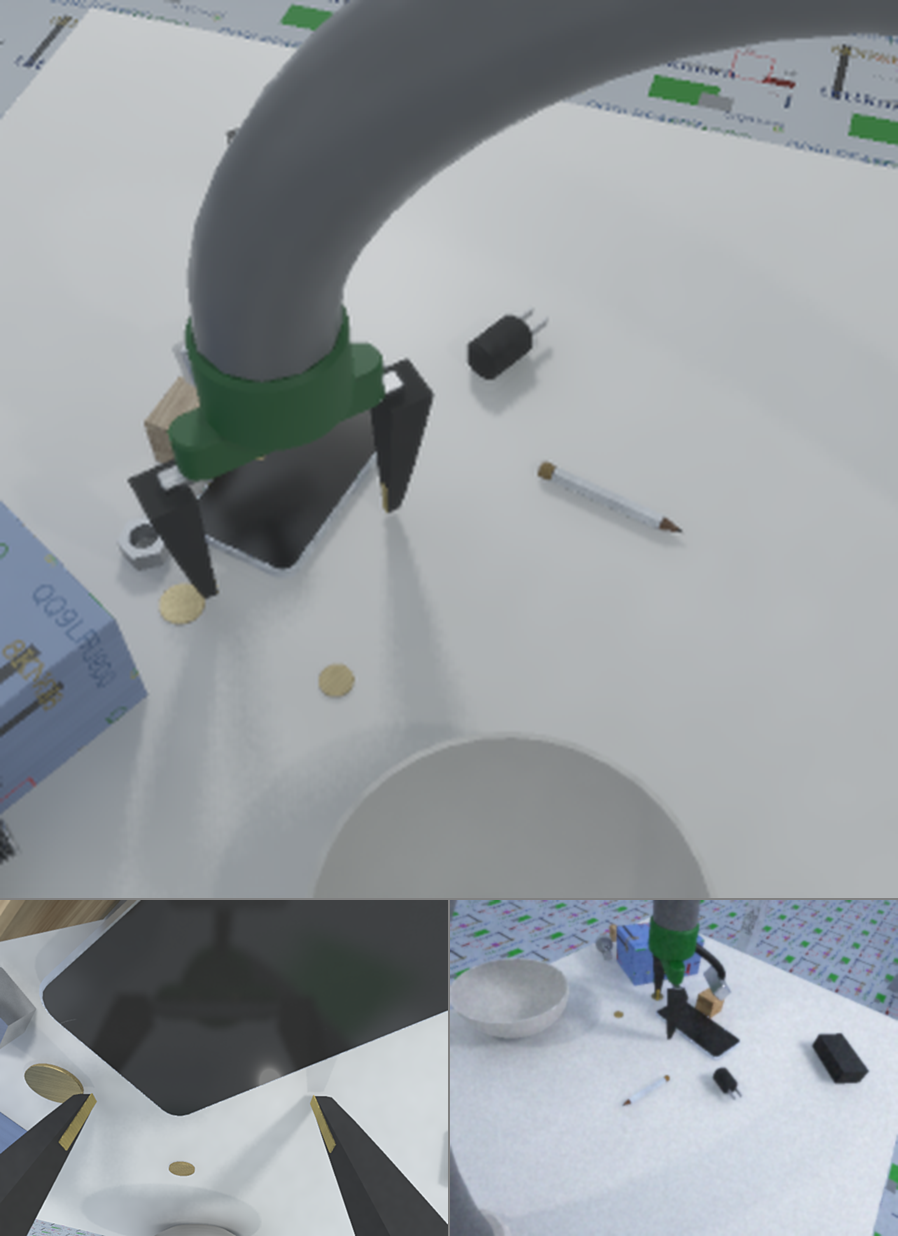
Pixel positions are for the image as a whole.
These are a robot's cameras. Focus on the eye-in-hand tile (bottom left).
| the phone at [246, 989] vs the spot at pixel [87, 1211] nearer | phone at [246, 989] |
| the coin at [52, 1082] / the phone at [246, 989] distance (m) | 0.10 |
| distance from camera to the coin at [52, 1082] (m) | 0.10 |
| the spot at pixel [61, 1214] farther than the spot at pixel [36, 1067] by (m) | 0.13 |
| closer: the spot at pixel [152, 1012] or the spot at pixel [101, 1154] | spot at pixel [152, 1012] |
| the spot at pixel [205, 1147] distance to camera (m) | 0.14 |
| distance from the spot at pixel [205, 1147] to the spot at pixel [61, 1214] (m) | 0.21 |
